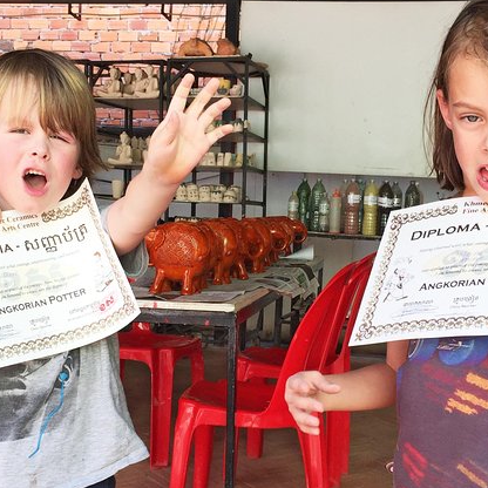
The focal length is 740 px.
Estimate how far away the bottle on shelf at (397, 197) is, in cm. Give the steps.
Edge pixels: (396, 181), (397, 209)
True span ≈ 23.5 cm
Span in the image = √((397 - 396)² + (209 - 181)²) = 28 px
Distance = focal length · true span / span in the image = 740 · 23.5 / 28 = 621.1 cm
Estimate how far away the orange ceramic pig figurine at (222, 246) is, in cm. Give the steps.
Edge pixels: (217, 218), (227, 283)
True span ≈ 28.8 cm
Span in the image = √((227 - 217)² + (283 - 218)²) = 66 px
Distance = focal length · true span / span in the image = 740 · 28.8 / 66 = 322.9 cm
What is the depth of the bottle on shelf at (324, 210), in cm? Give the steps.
Edge pixels: (324, 192), (323, 232)
True span ≈ 33.5 cm
Span in the image = √((324 - 323)² + (232 - 192)²) = 40 px
Distance = focal length · true span / span in the image = 740 · 33.5 / 40 = 619.8 cm
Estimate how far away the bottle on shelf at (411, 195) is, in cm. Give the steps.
Edge pixels: (413, 180), (413, 206)
True span ≈ 22.1 cm
Span in the image = 206 - 180 = 26 px
Distance = focal length · true span / span in the image = 740 · 22.1 / 26 = 629.0 cm
